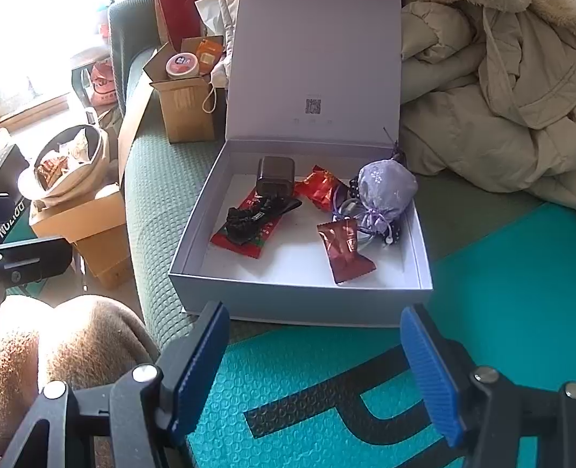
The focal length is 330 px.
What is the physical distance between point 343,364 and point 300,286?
0.274 ft

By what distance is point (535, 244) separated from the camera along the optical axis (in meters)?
0.36

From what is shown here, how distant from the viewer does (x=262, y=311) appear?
29.2 cm

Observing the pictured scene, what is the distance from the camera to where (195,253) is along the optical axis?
33.4 centimetres

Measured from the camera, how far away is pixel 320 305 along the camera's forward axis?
0.28 meters

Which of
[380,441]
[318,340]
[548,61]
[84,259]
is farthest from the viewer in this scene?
[84,259]

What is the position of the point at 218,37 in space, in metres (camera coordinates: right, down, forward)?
(-0.137, -0.366, 0.535)

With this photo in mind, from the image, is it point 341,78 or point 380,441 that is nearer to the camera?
point 380,441

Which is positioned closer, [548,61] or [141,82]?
[548,61]

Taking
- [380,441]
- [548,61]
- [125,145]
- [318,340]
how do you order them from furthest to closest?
[125,145]
[548,61]
[318,340]
[380,441]

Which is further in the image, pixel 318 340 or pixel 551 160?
pixel 551 160

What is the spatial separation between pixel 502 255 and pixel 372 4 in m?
0.38

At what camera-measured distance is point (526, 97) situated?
37.3 cm

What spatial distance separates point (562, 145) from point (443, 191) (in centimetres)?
21.4

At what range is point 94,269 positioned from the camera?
2.409 ft

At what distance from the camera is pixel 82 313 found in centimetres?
24.7

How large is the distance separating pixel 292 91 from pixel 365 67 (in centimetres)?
10.4

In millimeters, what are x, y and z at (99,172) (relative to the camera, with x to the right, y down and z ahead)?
(-421, -131, 642)

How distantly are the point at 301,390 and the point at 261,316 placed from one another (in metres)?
0.08

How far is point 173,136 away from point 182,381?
50.7 cm

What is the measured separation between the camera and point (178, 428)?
6.8 centimetres

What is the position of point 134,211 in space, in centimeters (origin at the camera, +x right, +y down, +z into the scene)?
(-22.5, -3.0, 44.8)

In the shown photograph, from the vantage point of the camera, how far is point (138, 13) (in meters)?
0.88
